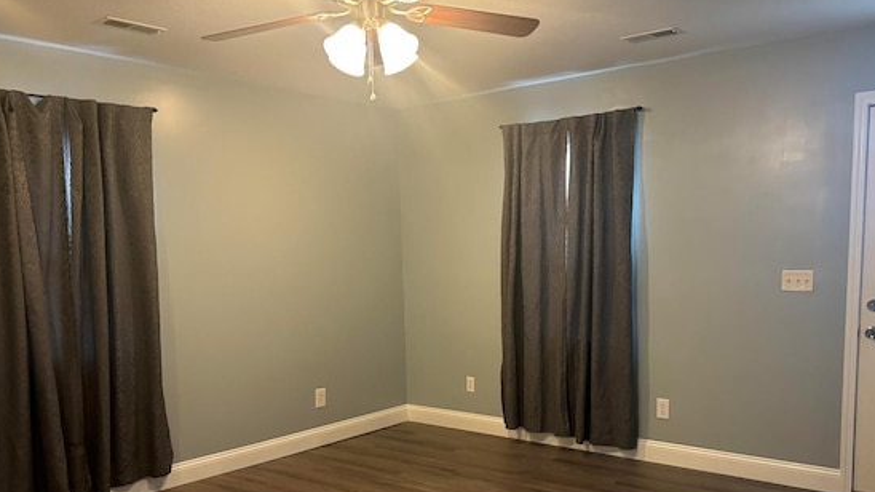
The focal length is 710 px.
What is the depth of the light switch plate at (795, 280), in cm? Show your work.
Edge pixels: (780, 280), (813, 280)
Physical size ≈ 18.1 cm
Size in the image = 813 - 780 = 33 px
Distance = focal length * physical size / size in the image = 710 * 18.1 / 33 = 389.4 cm
